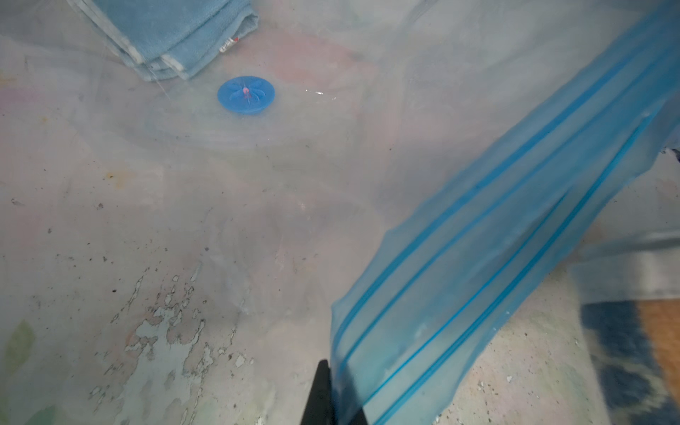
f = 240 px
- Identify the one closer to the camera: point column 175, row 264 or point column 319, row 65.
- Point column 175, row 264.
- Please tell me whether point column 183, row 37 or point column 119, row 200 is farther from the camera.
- Point column 183, row 37.
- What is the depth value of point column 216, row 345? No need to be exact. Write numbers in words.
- Nineteen centimetres.
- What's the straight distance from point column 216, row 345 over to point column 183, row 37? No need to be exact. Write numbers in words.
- Twenty-seven centimetres.
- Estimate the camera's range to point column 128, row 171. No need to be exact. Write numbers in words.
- Twenty-one centimetres.
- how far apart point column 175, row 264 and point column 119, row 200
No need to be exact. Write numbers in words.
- Seven centimetres.
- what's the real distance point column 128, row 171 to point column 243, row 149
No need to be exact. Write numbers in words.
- Ten centimetres.
